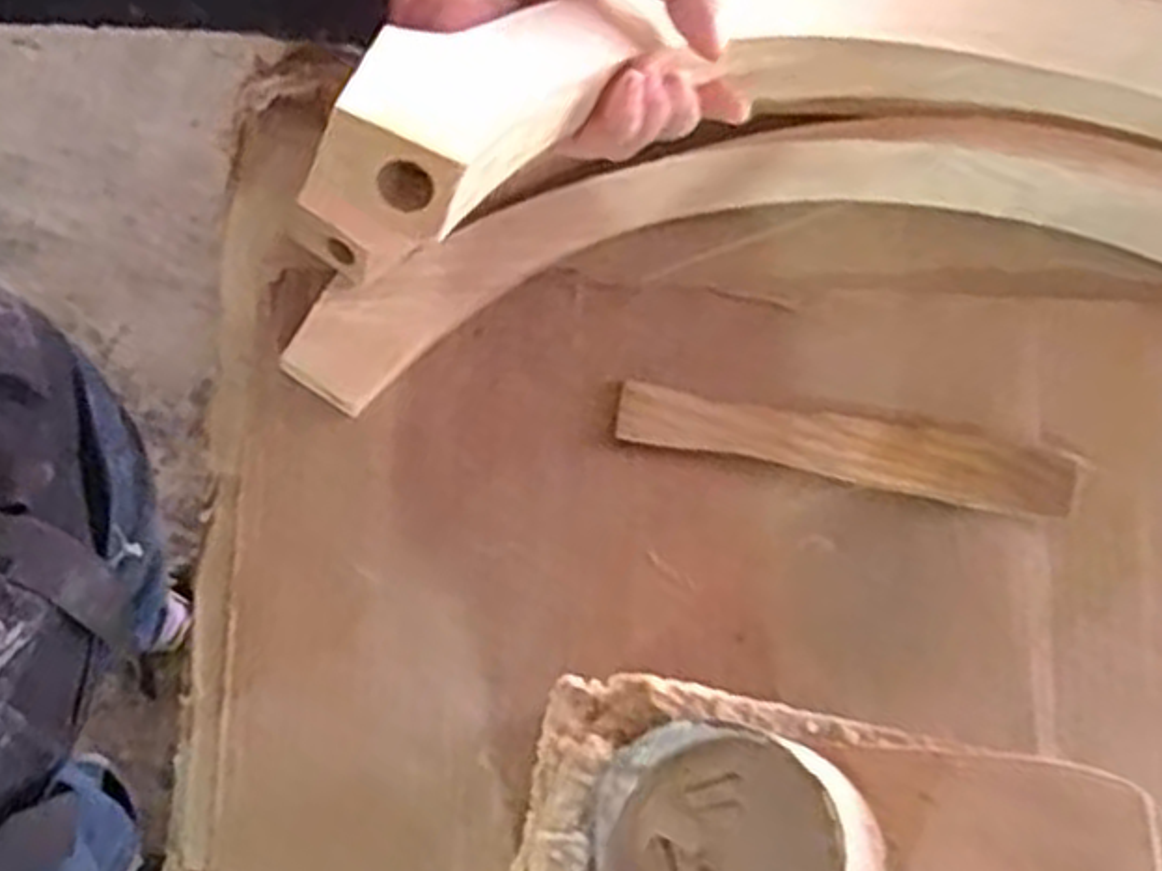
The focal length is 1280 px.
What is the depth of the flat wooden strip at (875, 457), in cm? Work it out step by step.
Opposite edges: (616, 402), (1076, 492)
Real span ≈ 22.8 cm
Apparent span = √((1076 − 616)² + (492 − 402)²) = 469 px
Depth = focal length × real span / apparent span = 1280 × 22.8 / 469 = 62.2 cm
